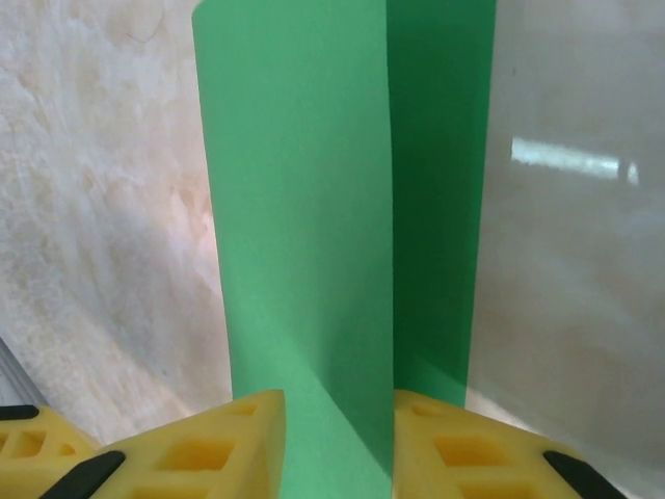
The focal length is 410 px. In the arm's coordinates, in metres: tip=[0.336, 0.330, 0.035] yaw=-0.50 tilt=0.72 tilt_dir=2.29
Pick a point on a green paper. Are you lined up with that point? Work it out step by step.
Green paper: pixel (294, 70)
Spot straight below the gripper: (390, 369)
Error right in the picture ≈ -0.017 m
Error up in the picture ≈ 0.075 m
Picture right, in the arm's axes = (cos(yaw), sin(yaw)) = (cos(-0.50), sin(-0.50)) = (0.878, -0.479)
Picture up, in the arm's axes = (-sin(yaw), cos(yaw)) = (0.479, 0.878)
Move = error right × picture right + error up × picture up = -0.017 × (0.878, -0.479) + 0.075 × (0.479, 0.878) = (0.021, 0.074) m
Goal = tip + move = (0.336, 0.330) + (0.021, 0.074) = (0.357, 0.404) m
Distance to move = √(0.021² + 0.074²) = 0.077 m
Lined up (within 0.02 m)? 0.077 ≥ 0.02, so no
